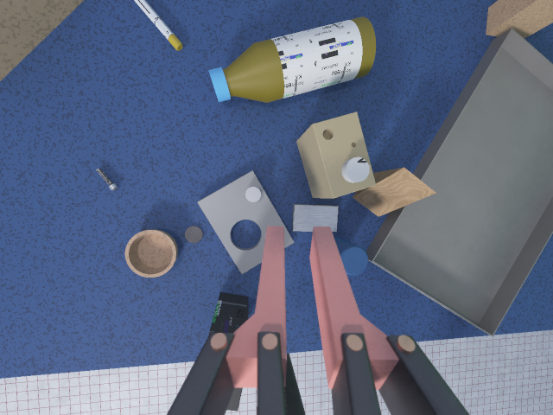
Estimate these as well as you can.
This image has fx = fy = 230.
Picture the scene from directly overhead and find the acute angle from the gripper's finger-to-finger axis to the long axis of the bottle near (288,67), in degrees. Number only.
18
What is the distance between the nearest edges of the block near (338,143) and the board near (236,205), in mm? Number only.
47
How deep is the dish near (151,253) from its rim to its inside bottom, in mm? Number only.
15
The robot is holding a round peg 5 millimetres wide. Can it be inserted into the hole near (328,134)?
Yes.
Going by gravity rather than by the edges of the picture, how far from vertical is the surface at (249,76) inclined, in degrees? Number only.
58
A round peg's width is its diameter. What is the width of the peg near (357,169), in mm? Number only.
22
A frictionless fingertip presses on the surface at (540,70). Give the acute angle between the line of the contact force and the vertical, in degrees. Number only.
90
